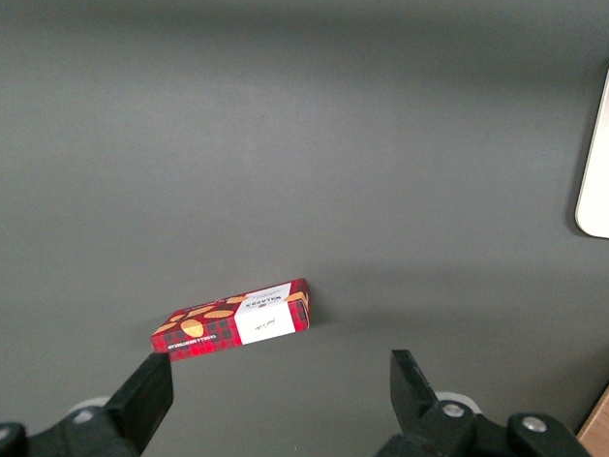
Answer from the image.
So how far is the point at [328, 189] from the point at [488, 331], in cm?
32.5cm.
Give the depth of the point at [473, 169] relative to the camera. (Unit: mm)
528mm.
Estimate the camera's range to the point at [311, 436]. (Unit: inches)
23.8in.
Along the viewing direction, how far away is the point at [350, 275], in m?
0.557m.
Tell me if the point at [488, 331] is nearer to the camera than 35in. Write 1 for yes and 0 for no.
1
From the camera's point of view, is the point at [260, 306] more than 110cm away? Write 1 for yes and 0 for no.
0
